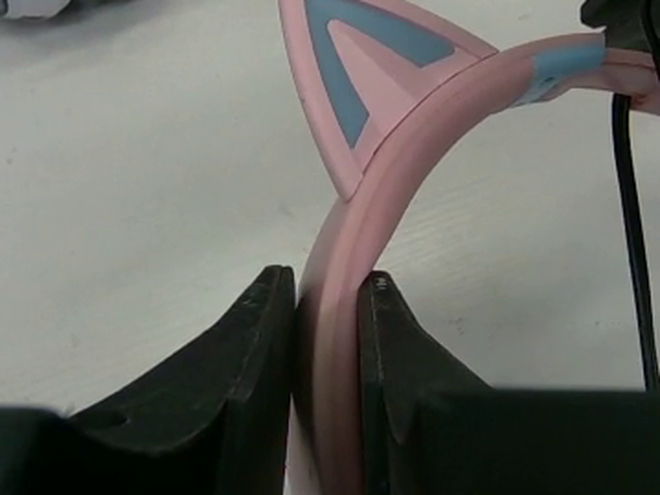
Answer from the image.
the depth at pixel (21,126)?
Estimated at 15.0 inches.
Pixel (147,365) — depth?
It's 13.8 inches away.
Of pixel (125,85) and pixel (359,241), which has the smaller depth?
Pixel (359,241) is closest.
Has pixel (261,148) got more than 30 inches of space between it and the camera?
No.
What is the true 3D distance from pixel (125,85) to pixel (175,247)?
About 3.9 inches apart.
